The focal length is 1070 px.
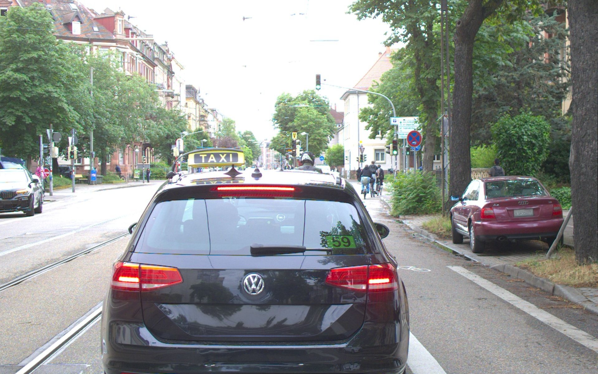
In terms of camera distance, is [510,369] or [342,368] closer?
[342,368]

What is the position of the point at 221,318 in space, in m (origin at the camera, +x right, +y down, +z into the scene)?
(-0.39, 0.69, 5.52)

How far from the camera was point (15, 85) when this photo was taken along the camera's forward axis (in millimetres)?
76205

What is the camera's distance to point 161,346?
5.58 metres

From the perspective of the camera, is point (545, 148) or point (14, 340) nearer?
point (14, 340)

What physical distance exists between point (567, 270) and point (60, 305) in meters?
6.88

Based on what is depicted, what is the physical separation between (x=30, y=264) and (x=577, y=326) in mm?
9017

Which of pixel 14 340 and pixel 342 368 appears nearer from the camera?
pixel 342 368

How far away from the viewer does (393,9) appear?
38148 mm

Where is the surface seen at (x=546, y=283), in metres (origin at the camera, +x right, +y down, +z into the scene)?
(3.35, 1.34, 14.32)

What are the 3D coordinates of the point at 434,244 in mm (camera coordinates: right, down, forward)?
(2878, 1275, 22252)

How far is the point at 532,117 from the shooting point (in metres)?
37.6

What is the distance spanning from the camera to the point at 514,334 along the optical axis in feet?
33.3

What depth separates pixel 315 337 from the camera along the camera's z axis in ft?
18.2

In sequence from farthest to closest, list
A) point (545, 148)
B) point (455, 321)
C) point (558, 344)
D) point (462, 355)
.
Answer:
point (545, 148), point (455, 321), point (558, 344), point (462, 355)

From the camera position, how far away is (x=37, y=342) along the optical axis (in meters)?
9.25

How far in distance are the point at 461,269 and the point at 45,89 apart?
62.8 m

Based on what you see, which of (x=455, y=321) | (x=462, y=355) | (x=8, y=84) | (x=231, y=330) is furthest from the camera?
(x=8, y=84)

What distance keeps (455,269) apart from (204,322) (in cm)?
1207

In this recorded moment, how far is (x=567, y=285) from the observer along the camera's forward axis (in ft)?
44.2

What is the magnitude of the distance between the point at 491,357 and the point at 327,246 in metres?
3.78

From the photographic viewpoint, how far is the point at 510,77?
40.1m

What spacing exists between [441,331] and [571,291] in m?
3.50
